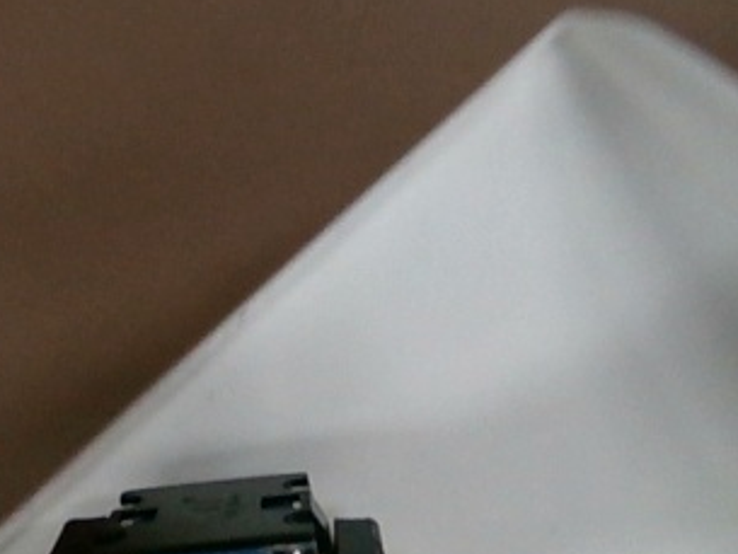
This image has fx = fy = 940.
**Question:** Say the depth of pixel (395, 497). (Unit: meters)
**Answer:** That's 0.186 m.

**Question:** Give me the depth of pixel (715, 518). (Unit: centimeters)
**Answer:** Looks like 19.4 cm.

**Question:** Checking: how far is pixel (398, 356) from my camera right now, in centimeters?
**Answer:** It's 18.0 cm away.

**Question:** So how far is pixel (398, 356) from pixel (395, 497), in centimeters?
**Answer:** It comes to 2.8 cm.

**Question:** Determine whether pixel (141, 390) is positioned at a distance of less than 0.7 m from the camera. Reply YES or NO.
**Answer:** YES.

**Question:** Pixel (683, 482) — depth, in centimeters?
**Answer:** Roughly 19.2 cm.

